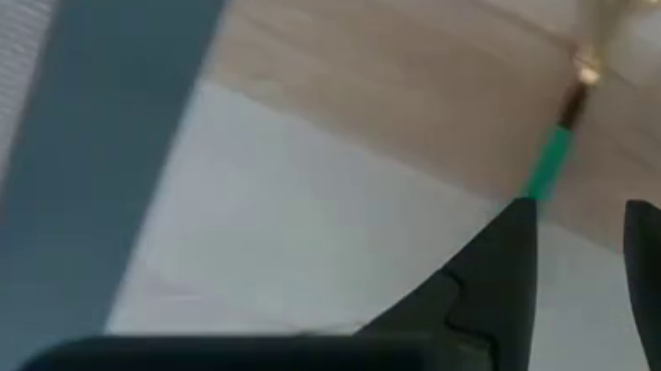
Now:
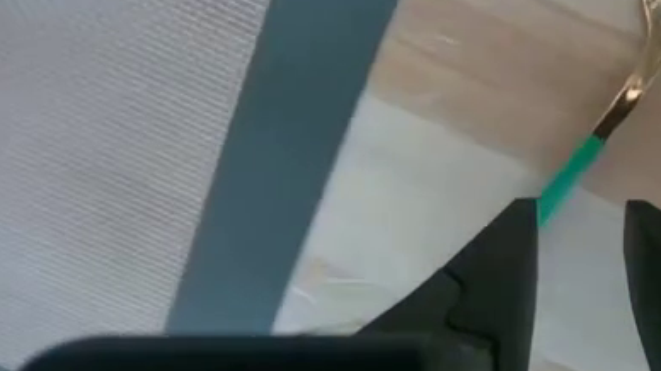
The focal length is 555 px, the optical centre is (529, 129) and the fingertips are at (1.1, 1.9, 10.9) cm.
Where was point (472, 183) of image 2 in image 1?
[352, 186]
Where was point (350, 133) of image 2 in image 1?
[188, 121]
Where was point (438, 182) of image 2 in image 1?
[300, 185]
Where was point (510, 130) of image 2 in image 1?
[392, 127]
